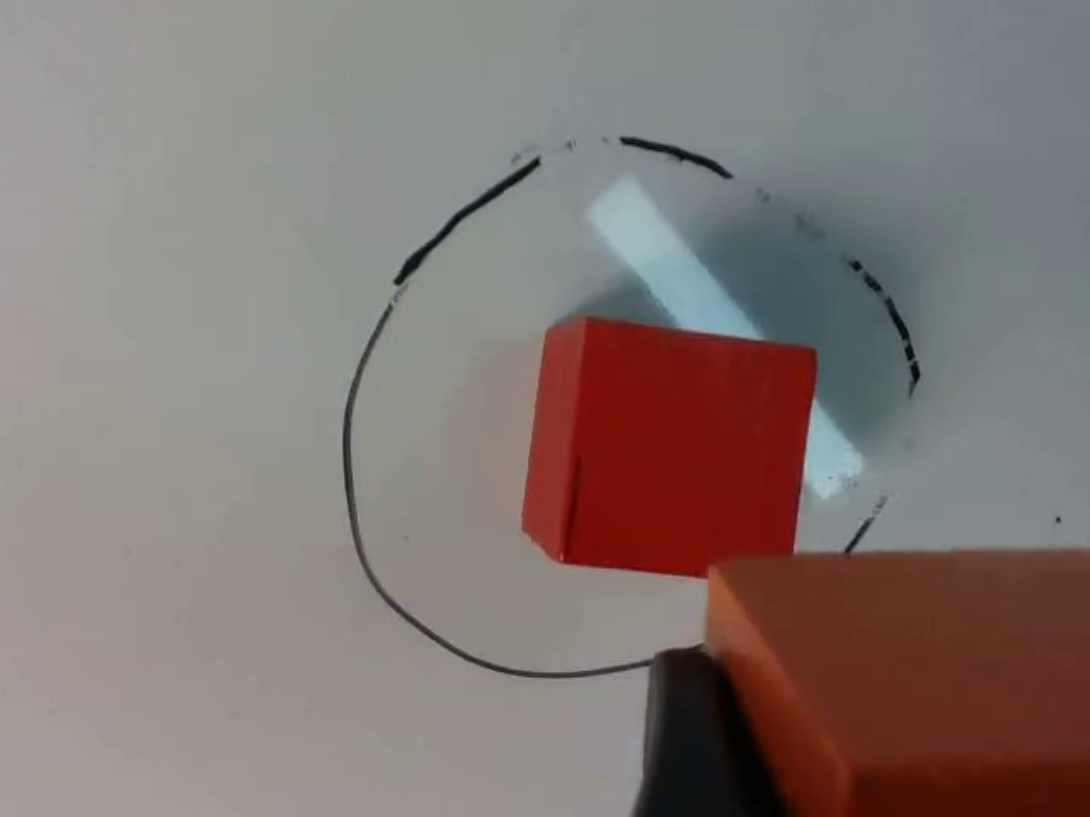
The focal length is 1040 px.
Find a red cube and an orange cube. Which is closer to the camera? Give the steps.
Red cube: at (673, 446), depth ≈ 20.7 cm
Orange cube: at (920, 683), depth ≈ 8.6 cm
Compare the depths: 8.6 < 20.7
Answer: orange cube
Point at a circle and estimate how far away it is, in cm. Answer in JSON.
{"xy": [349, 462], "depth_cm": 25.2}
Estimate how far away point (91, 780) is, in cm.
24.5
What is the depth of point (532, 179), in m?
0.259
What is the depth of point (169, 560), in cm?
24.7
